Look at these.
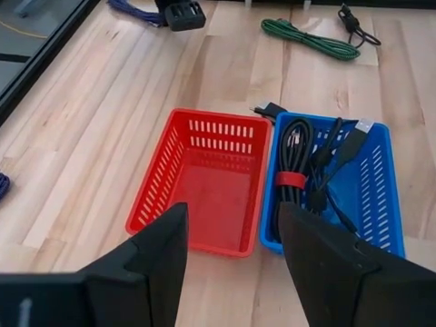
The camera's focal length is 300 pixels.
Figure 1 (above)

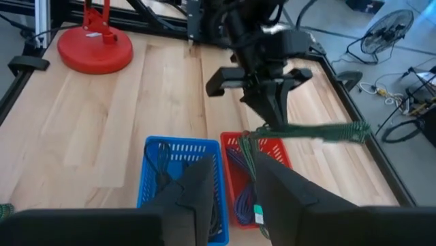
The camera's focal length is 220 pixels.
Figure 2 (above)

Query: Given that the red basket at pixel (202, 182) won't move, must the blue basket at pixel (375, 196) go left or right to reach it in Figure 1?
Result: left
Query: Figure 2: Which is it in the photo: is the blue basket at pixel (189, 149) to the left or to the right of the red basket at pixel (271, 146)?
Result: left
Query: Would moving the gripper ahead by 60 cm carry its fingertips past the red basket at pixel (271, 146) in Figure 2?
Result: Yes.
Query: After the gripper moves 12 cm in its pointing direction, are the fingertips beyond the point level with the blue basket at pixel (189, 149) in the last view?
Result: No.
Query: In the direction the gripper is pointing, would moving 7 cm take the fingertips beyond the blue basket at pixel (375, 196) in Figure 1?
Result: No.
